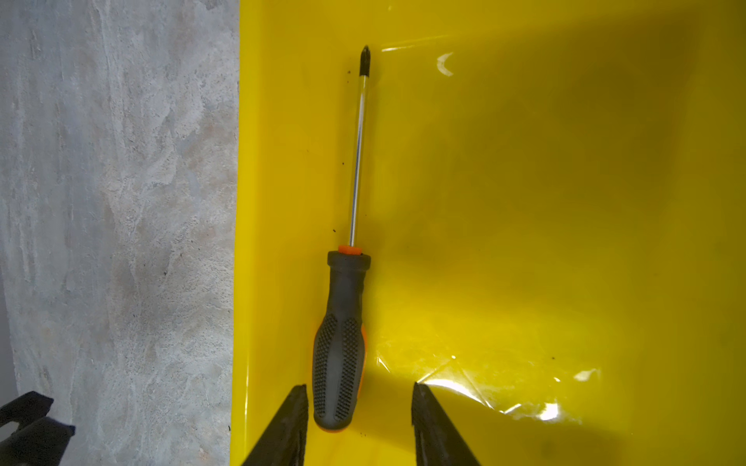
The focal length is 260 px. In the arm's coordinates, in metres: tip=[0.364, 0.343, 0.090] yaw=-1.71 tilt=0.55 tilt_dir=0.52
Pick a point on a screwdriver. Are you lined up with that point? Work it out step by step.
Screwdriver: at (340, 334)
Going straight down, the gripper lands at: (405, 327)
Error right in the image: about -0.026 m
Error up in the image: about 0.004 m
Image right, in the arm's axes = (cos(yaw), sin(yaw)) = (cos(-1.71), sin(-1.71)) = (-0.139, -0.990)
Image up, in the arm's axes = (-sin(yaw), cos(yaw)) = (0.990, -0.139)
Move = error right * image right + error up * image up = -0.026 * (-0.139, -0.990) + 0.004 * (0.990, -0.139) = (0.008, 0.025) m
Goal = tip + move = (0.364, 0.343) + (0.008, 0.025) = (0.372, 0.368) m
Length of the move = sqrt(0.008^2 + 0.025^2) = 0.026 m
Lined up (within 0.02 m)? 0.026 >= 0.02, so no
